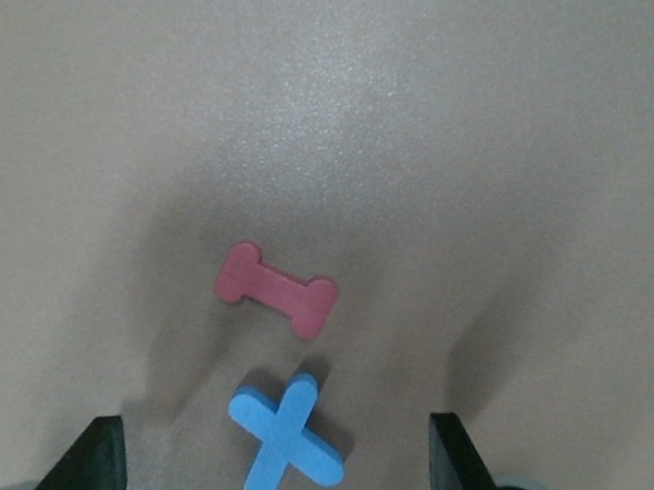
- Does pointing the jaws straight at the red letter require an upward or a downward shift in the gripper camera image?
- That's a move up.
